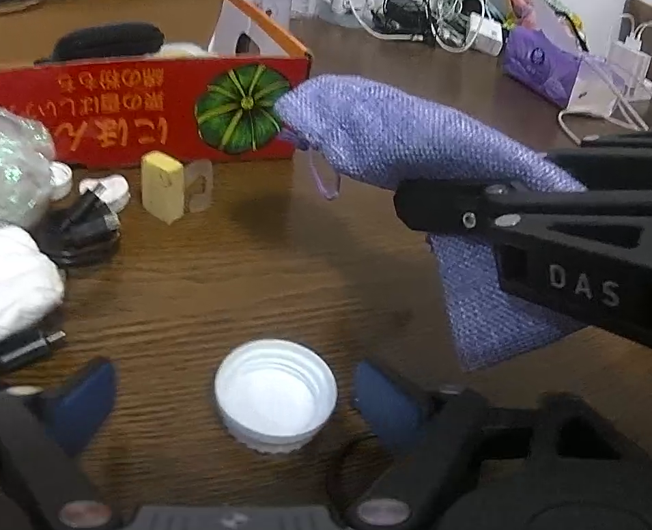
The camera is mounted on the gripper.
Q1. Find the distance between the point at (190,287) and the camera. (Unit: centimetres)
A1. Approximately 22.0cm.

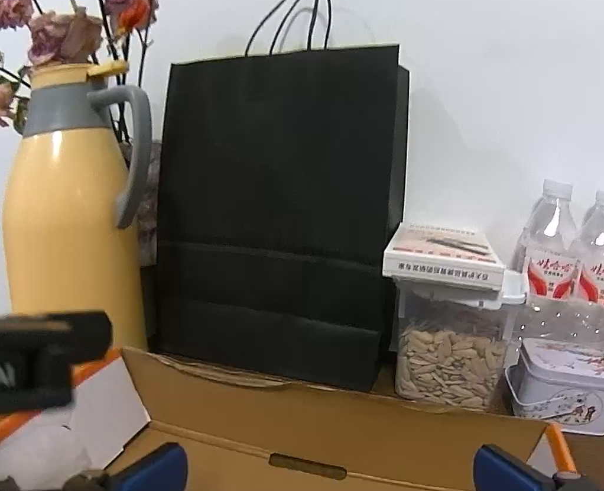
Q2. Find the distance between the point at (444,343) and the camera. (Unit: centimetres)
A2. Approximately 36.4cm.

